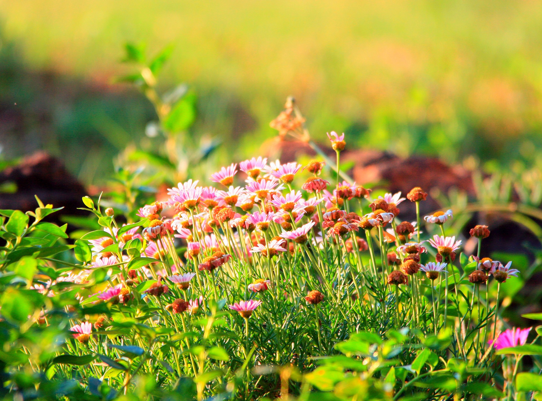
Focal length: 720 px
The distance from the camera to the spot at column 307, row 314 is 693 mm.
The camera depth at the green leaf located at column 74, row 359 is 603 mm.
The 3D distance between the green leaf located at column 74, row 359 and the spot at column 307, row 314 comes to 221 mm.
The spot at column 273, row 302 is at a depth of 691 mm.
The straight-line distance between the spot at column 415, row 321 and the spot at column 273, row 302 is 136 mm.
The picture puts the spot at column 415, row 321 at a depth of 680 mm.
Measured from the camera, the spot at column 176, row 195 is 696 mm away.
